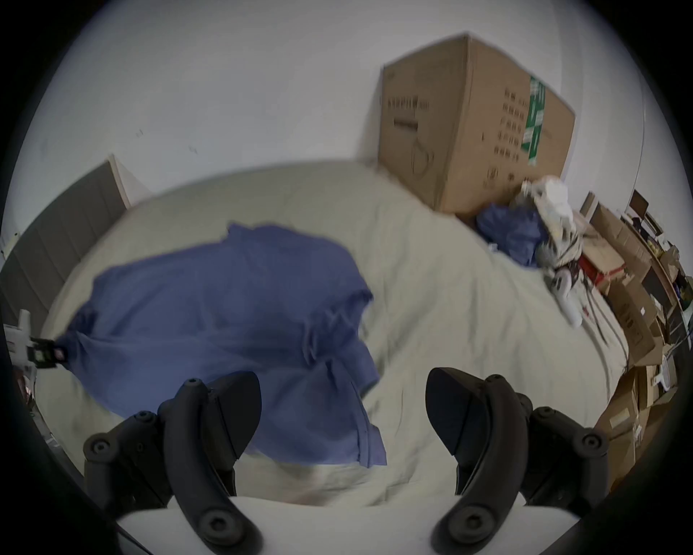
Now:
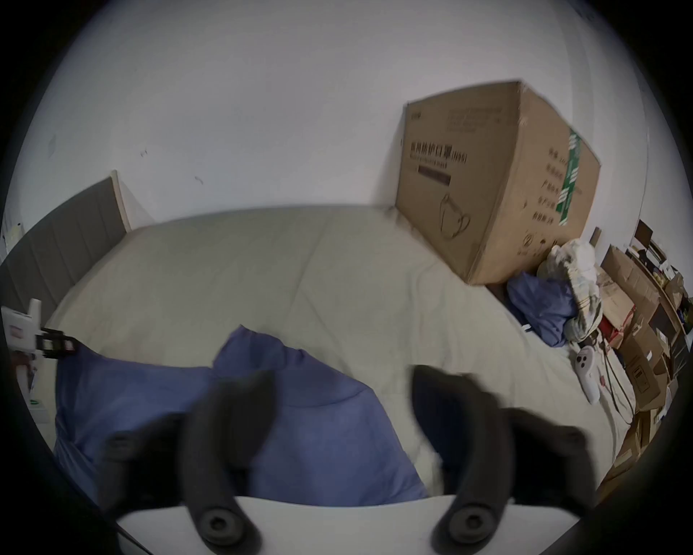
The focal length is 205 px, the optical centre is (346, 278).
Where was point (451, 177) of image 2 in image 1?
[418, 123]
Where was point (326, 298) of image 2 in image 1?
[303, 220]
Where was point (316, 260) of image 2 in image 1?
[297, 198]
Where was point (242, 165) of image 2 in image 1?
[232, 132]
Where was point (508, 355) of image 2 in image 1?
[470, 264]
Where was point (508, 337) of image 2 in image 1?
[472, 252]
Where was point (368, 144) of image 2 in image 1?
[348, 104]
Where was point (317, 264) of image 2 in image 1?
[298, 200]
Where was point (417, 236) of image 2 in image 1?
[393, 179]
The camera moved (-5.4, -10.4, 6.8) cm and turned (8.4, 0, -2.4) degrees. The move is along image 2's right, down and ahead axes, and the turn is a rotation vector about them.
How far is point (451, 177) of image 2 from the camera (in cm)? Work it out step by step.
Same point in image 1: (418, 123)
Lens distortion: too large to triangulate
Estimated depth ≈ 47.5 cm
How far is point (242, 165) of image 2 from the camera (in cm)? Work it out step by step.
Same point in image 1: (232, 132)
Lens distortion: too large to triangulate
Estimated depth ≈ 72.6 cm
